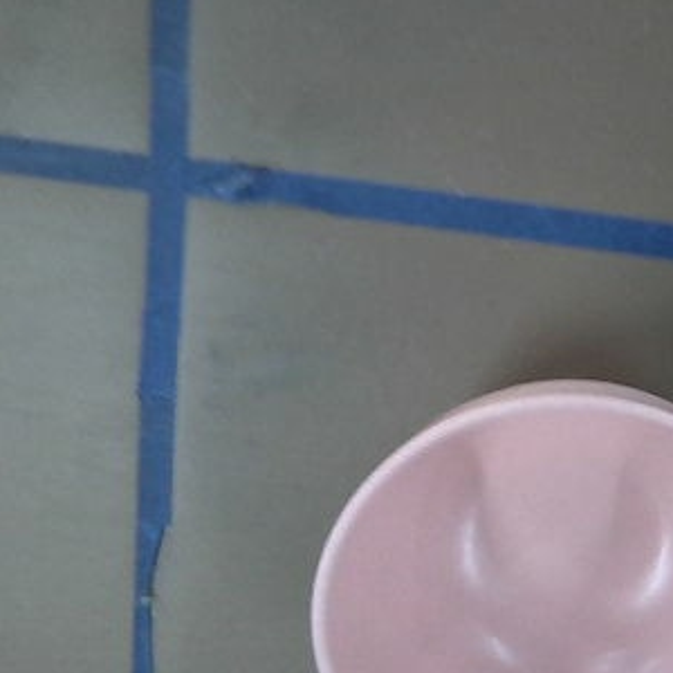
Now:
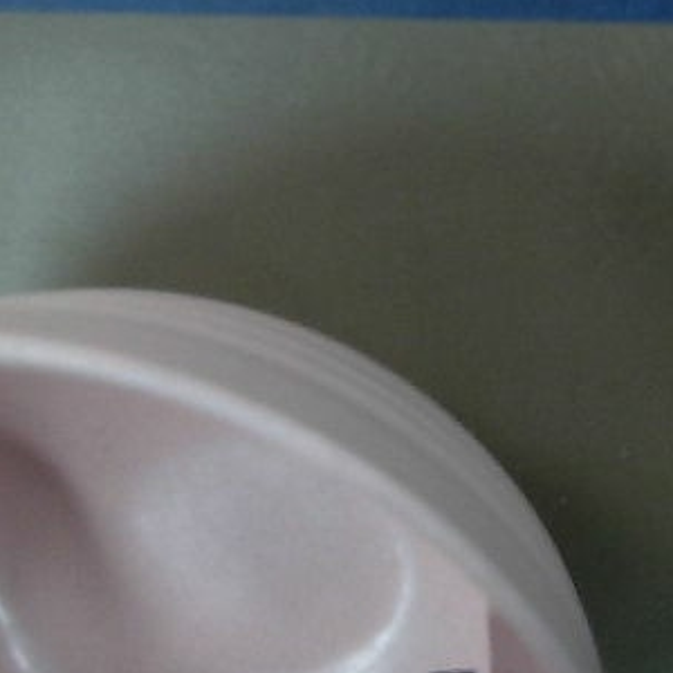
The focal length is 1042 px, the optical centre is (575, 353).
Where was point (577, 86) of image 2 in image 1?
out of view
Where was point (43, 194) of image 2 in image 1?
[514, 327]
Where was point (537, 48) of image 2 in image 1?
out of view
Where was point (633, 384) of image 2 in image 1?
out of view
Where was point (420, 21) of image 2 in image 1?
out of view
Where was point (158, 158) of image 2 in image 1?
[579, 316]
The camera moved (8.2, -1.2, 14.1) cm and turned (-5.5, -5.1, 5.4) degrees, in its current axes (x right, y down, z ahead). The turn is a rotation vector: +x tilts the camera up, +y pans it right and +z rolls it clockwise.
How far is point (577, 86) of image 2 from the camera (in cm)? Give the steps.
Same point in image 1: out of view, so can't triangulate
Depth by eye: about 13.6 cm
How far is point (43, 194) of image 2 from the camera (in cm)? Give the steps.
Same point in image 1: (514, 327)
Lens distortion: small
Corrected for the turn = (514, 327) rotated by (5.5, 5.1, -5.4) degrees = (600, 228)
Disparity in x = 600 - 43 = 557 px
Pixels from centre = 600 - 575 = 25 px
Depth = (focal length * move right - pixels from centre * move ahead) / disparity = (1042 * 8.2 - 25 * 14.1) / 557 = (8544.4 - 352.5) / 557 = 8191.9 / 557 = 14.7 cm
